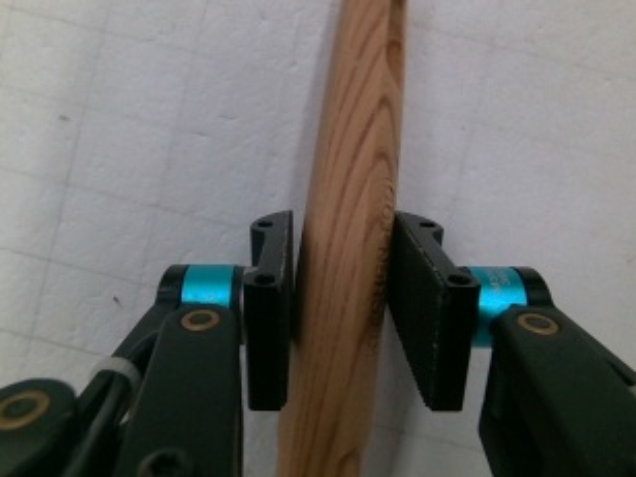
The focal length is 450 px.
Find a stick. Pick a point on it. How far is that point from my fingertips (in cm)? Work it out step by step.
Where the fingertips would meet: at (337, 259), depth ≈ 11.4 cm
Stick: at (347, 168), depth ≈ 8.6 cm
Forward = object depth - fingertip depth = 8.6 - 11.4 = -2.8 cm
Right of the fingertips ≈ 0.0 cm
Down from the fingertips ≈ -1.9 cm
Total distance = √(forward² + right² + down²) = √((-2.8)² + 0.0² + (-1.9)²) = 3.4 cm
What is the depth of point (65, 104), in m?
0.110
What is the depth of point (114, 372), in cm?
6.4
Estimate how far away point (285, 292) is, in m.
0.078
